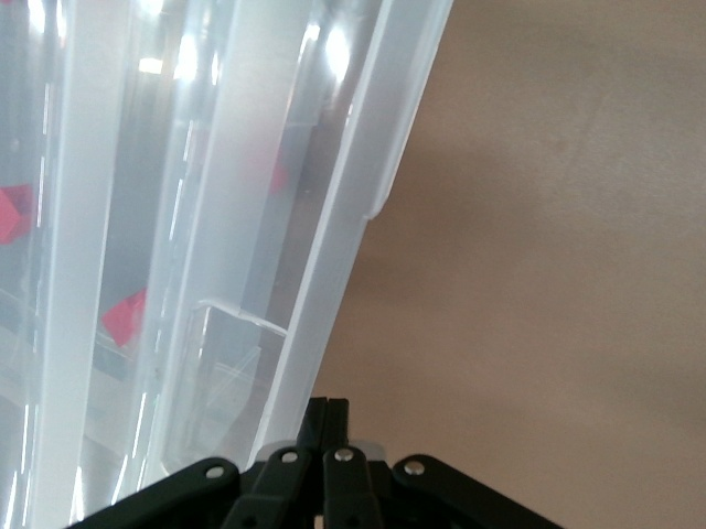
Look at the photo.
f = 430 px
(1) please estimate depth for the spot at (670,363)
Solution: 0.275 m
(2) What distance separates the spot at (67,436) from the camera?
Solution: 0.240 m
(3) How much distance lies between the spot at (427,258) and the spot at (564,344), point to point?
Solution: 0.110 m
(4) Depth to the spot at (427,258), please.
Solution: 0.301 m
